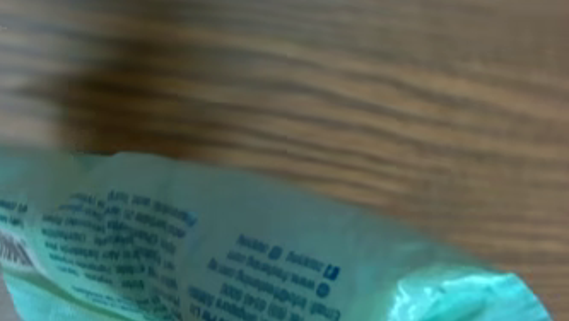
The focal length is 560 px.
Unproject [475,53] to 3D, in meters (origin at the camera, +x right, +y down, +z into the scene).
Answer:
(0.066, -0.037, 0.195)

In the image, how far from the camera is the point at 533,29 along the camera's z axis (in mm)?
197

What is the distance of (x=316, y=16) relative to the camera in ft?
0.584

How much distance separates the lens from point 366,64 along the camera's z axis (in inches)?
7.36

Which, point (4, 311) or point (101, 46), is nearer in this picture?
point (101, 46)

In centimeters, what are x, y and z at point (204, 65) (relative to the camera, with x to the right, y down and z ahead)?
(-2.5, -2.9, 17.5)

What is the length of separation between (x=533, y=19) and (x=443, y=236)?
86mm

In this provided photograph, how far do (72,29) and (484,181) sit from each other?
0.155 m

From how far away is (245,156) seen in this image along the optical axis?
0.618ft

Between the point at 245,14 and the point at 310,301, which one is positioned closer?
the point at 310,301

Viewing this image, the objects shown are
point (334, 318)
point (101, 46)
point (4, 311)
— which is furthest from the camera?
point (4, 311)

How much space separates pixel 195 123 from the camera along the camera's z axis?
0.594 ft

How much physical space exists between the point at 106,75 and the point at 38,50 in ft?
0.066

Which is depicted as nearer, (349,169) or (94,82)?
(94,82)

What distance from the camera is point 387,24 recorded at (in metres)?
0.184

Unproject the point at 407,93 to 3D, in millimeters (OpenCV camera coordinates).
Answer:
(43, -23, 194)

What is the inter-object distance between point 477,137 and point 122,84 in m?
0.127

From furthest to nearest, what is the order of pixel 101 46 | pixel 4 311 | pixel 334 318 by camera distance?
pixel 4 311
pixel 101 46
pixel 334 318

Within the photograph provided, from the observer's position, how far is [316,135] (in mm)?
192

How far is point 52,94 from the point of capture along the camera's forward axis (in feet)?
0.552

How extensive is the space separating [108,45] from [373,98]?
8.8 centimetres

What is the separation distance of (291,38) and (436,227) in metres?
0.094

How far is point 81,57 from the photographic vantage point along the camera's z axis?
0.167 meters
